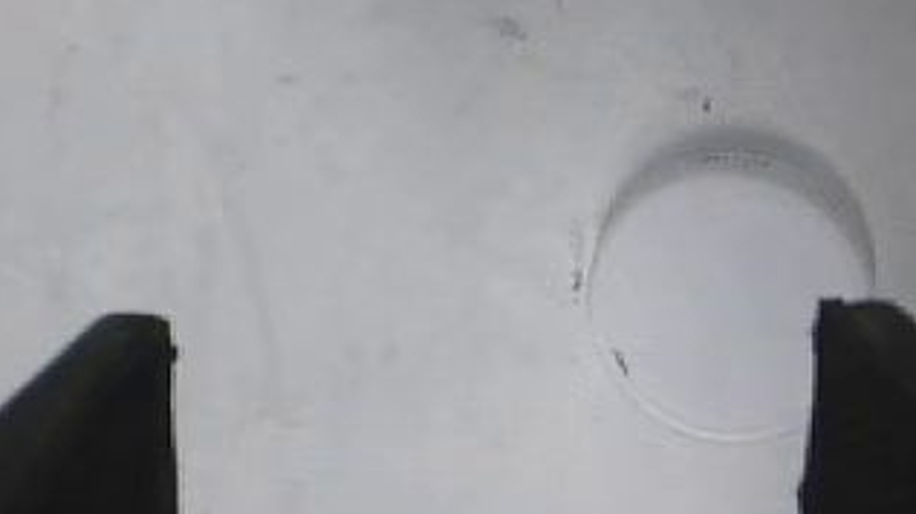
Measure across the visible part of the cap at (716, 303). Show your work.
True size ≈ 4.5 cm
Edge pixels: (669, 421), (782, 140)
Apparent size = sqrt((782 - 669)^2 + (421 - 140)^2) = 303 px
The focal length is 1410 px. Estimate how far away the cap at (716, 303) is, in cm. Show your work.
Depth = focal length * true size / apparent size = 1410 * 4.5 / 303 = 20.9 cm
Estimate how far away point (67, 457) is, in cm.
9.4
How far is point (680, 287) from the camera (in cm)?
20.4
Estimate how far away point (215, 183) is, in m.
0.215
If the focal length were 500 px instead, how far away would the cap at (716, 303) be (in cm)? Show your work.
Depth = focal length * true size / apparent size = 500 * 4.5 / 303 = 7.4 cm
